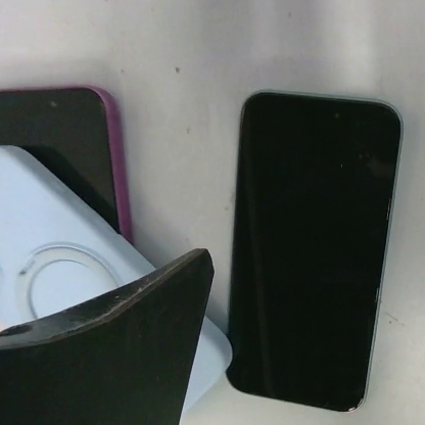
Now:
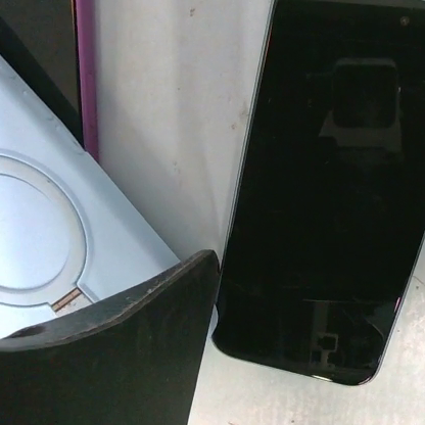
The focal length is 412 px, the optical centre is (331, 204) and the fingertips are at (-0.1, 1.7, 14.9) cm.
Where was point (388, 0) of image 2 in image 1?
[323, 103]
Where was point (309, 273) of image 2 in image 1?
[296, 314]
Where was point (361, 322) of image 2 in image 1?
[343, 354]
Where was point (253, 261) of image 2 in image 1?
[252, 309]
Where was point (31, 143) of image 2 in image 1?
[80, 235]
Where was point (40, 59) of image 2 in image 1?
[88, 178]
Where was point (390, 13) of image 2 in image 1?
[326, 112]
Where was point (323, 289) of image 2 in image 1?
[309, 327]
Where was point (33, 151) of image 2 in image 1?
[81, 240]
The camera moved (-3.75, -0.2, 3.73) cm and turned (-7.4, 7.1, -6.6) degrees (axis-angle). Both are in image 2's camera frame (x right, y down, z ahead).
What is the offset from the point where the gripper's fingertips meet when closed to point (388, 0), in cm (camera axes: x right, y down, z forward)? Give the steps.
Same point in image 1: (323, 103)
Lens distortion: small
Without the rotation = (323, 103) rotated by (7.4, -7.1, 6.6) degrees = (286, 40)
Shift in x = 286 - 388 = -102 px
Pixels from centre = 286 - 331 = -45 px
Depth = (focal length · move right - pixels from centre · move ahead) / shift = (412 · (-3.75) - (-45) · 3.73) / (-102) = (-1545 - (-167.85)) / (-102) = -1377.15 / (-102) = 13.5 cm
Right of the camera = (x - centre x) · depth / focal length = (388 - 331) · 13.5 / 412 = 1.9 cm
Down from the camera = (y - centre y) · depth / focal length = (0 - 204) · 13.5 / 412 = -6.7 cm
Offset = (right, down, depth) - fingertips = (1.9, -6.7, 13.5) - (-0.1, 1.7, 14.9) = (2.0, -8.4, -1.4) cm
Between the fingers? no
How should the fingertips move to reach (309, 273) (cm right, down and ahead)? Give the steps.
Same point in image 1: (296, 314)
Lens distortion: small
Without the rotation = (296, 314) rotated by (7.4, -7.1, 6.6) degrees = (236, 253)
Shift in x = 236 - 309 = -73 px
Pixels from centre = 236 - 331 = -95 px
Depth = (focal length · move right - pixels from centre · move ahead) / shift = (412 · (-3.75) - (-95) · 3.73) / (-73) = (-1545 - (-354.35)) / (-73) = -1190.65 / (-73) = 16.3 cm
Right of the camera = (x - centre x) · depth / focal length = (309 - 331) · 16.3 / 412 = -0.9 cm
Down from the camera = (y - centre y) · depth / focal length = (273 - 204) · 16.3 / 412 = 2.7 cm
Offset = (right, down, depth) - fingertips = (-0.9, 2.7, 16.3) - (-0.1, 1.7, 14.9) = (-0.8, 1.0, 1.4) cm
Between the fingers? maybe
